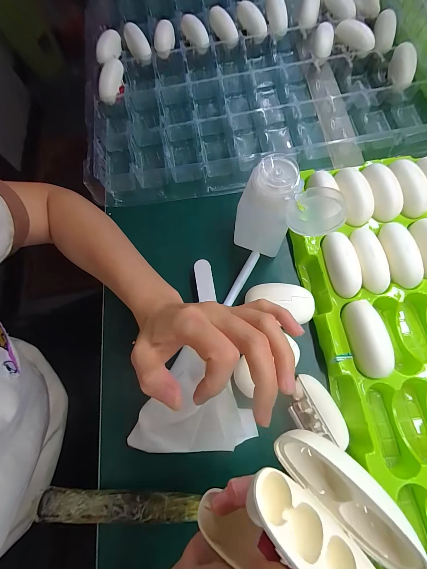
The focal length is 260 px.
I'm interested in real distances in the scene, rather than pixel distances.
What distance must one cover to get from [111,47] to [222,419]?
0.523 meters

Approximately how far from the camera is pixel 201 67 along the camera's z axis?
394mm

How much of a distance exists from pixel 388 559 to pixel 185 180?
0.356 meters

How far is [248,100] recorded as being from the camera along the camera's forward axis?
14.86 inches

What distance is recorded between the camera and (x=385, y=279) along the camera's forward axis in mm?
249

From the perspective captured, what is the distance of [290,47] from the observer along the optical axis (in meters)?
0.394

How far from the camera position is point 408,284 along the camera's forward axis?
0.253 m

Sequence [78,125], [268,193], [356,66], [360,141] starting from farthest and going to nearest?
[78,125], [356,66], [360,141], [268,193]

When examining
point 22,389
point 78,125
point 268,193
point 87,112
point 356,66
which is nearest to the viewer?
point 268,193

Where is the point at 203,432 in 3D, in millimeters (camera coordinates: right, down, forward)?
(-9, 137, 239)

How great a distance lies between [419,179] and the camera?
0.884 feet

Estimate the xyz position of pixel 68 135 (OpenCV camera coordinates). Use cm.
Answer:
(-81.3, -83.6, 145.0)

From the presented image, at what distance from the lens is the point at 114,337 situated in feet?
1.452

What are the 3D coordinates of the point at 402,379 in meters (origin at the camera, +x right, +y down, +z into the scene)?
(0.167, 0.084, 0.229)

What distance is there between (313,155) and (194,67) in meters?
0.240

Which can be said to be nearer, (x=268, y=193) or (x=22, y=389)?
(x=268, y=193)

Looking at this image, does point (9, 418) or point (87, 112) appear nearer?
point (9, 418)

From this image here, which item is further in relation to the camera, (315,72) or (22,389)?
(315,72)

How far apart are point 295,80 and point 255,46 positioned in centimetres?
8.5

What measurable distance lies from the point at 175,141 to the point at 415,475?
1.436 feet

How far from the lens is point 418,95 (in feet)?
1.162

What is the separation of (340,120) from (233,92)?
0.513ft

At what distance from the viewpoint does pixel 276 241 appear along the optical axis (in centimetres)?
26.2
